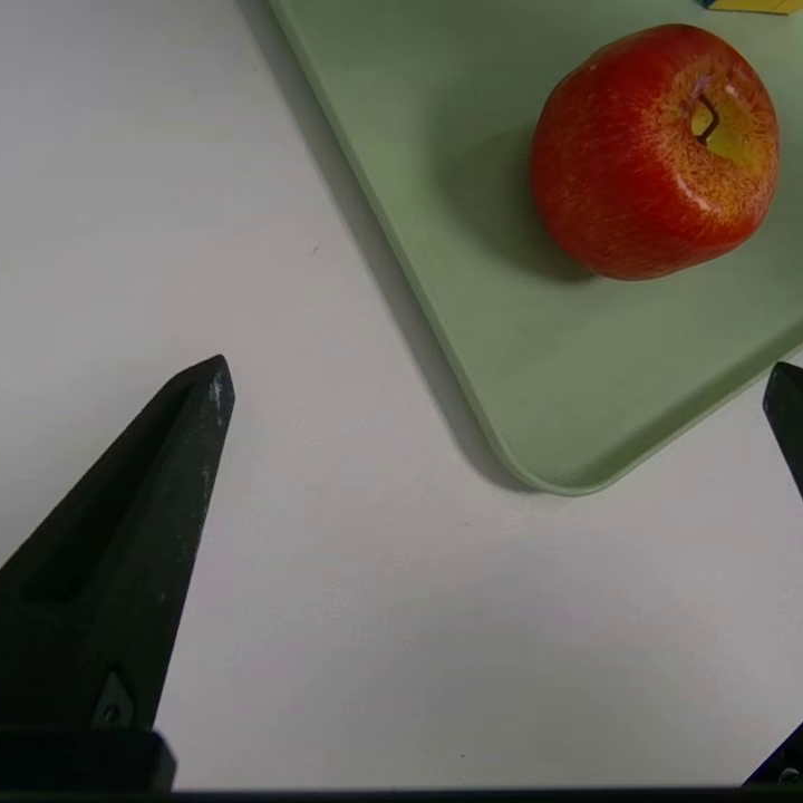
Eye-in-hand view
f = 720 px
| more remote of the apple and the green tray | the green tray |
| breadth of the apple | 8.0 cm |
